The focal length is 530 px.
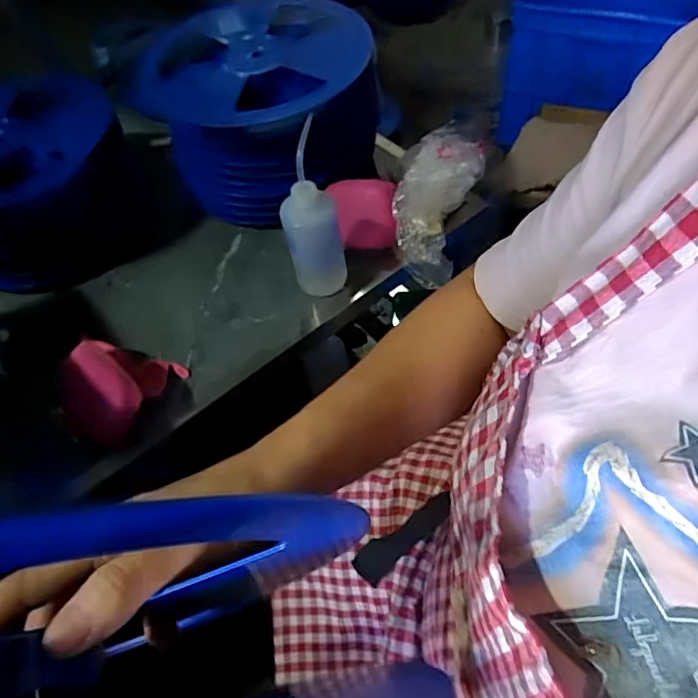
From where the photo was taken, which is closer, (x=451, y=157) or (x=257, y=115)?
(x=257, y=115)

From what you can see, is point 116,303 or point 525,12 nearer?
point 116,303

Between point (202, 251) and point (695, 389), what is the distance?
2.616 ft

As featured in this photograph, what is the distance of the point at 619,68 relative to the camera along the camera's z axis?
1343 mm

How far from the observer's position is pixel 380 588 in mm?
493

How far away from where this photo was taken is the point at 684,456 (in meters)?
0.177

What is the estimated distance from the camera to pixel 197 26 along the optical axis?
0.799 m

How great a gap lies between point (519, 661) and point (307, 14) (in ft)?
2.920

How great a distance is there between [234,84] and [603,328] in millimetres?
654

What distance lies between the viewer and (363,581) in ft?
1.663

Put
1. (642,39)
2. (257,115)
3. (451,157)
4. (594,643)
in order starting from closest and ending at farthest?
(594,643), (257,115), (451,157), (642,39)

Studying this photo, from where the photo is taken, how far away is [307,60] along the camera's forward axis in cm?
74.8

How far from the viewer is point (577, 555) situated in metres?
0.199

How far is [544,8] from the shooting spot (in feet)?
4.398

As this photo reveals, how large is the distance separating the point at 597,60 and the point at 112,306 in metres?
1.262

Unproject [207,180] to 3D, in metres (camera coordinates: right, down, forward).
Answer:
(-0.204, -0.243, 0.783)

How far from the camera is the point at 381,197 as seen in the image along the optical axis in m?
0.756

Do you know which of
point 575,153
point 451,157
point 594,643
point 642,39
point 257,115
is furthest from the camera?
point 642,39

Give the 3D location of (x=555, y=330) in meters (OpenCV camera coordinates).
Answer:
(0.091, -0.008, 0.232)

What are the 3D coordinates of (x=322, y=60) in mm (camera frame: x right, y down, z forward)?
(-36, -397, 743)

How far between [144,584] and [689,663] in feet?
0.615

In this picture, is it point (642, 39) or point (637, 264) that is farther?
point (642, 39)

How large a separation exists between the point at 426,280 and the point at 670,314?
1.926ft
